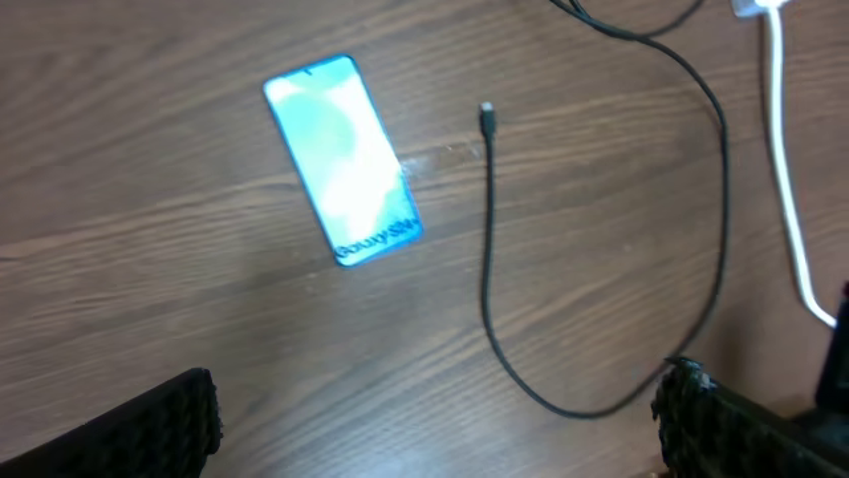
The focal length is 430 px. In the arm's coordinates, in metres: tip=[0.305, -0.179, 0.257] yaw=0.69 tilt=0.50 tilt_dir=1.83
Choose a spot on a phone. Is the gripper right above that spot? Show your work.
Phone: at (342, 158)
Spot straight below the gripper: (351, 279)
Error right in the image ≈ -0.008 m
Error up in the image ≈ 0.097 m
Image right, in the arm's axes = (cos(yaw), sin(yaw)) = (cos(0.69), sin(0.69)) = (0.771, 0.637)
Image up, in the arm's axes = (-sin(yaw), cos(yaw)) = (-0.637, 0.771)
Move = error right * image right + error up * image up = -0.008 * (0.771, 0.637) + 0.097 * (-0.637, 0.771) = (-0.068, 0.070) m
Goal = tip + move = (0.305, -0.179) + (-0.068, 0.070) = (0.237, -0.109) m
Length of the move = sqrt((-0.068)^2 + 0.070^2) = 0.098 m
Lined up (within 0.02 m)? 0.098 >= 0.02, so no
